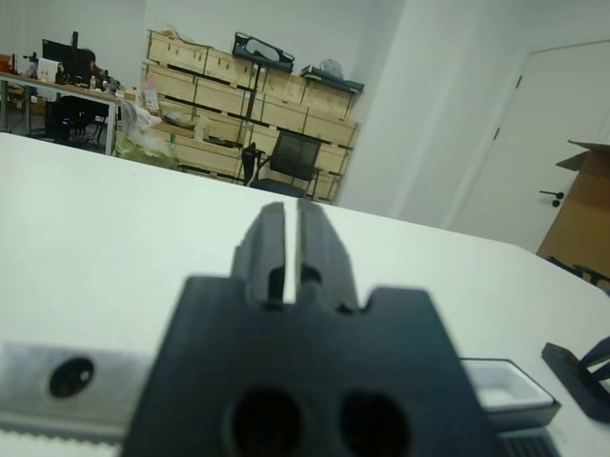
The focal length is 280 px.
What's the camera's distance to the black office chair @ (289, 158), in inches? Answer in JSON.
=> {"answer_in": 98.3}
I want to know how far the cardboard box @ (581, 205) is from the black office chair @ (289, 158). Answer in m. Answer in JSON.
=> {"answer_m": 1.987}
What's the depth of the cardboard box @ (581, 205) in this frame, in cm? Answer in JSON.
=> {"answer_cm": 159.2}
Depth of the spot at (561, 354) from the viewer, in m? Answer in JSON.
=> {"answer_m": 0.271}
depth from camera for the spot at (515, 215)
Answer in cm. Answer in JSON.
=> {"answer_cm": 218.9}
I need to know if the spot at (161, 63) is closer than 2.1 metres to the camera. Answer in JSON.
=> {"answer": false}
